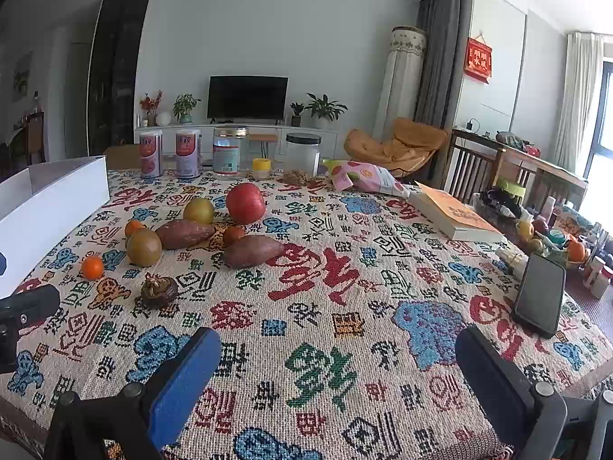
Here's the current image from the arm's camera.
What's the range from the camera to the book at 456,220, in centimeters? 49.5 cm
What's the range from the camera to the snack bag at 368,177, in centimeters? 64.1 cm
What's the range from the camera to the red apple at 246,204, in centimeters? 40.2 cm
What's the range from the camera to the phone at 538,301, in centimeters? 31.6 cm
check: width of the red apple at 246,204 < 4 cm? no
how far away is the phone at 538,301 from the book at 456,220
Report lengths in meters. 0.229 m
